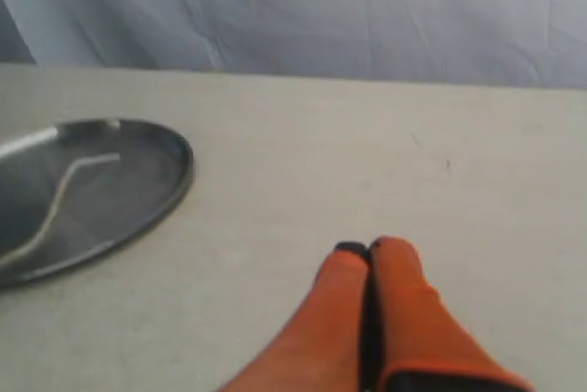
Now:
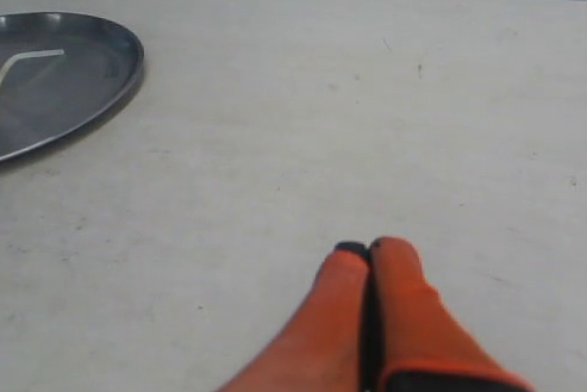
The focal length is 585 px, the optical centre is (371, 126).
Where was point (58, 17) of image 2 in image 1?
[118, 123]
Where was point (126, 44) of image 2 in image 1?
[176, 147]
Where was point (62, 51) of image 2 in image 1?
[118, 156]
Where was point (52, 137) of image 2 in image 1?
[112, 241]
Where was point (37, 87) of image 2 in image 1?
[97, 191]
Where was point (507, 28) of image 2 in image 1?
[531, 120]
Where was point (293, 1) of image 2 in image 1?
[328, 99]
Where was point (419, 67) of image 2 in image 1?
[448, 162]
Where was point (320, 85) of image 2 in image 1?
[355, 182]
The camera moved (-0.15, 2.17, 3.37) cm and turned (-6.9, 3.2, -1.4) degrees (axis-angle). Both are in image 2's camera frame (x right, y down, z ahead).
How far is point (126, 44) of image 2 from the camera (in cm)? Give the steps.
Same point in image 1: (176, 147)
Lens distortion: small
With the camera's turn undone = (176, 147) rotated by (6.9, -3.2, 1.4) degrees = (139, 71)
Parallax in y = 71 − 44 = 27 px
Pixels from centre = 71 − 126 = -55 px
Depth = (focal length × move down − pixels from centre × move ahead) ÷ parallax = (585 × 2.17 − (-55) × 3.37) ÷ 27 = (1269.45 − (-185.35)) ÷ 27 = 1454.8 ÷ 27 = 53.9 cm
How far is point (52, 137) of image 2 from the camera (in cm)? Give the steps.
Same point in image 1: (112, 241)
Lens distortion: small
With the camera's turn undone = (112, 241) rotated by (6.9, -3.2, 1.4) degrees = (74, 164)
Parallax in y = 164 − 137 = 27 px
Pixels from centre = 164 − 126 = 38 px
Depth = (focal length × move down − pixels from centre × move ahead) ÷ parallax = (585 × 2.17 − 38 × 3.37) ÷ 27 = (1269.45 − 128.06) ÷ 27 = 1141.39 ÷ 27 = 42.3 cm
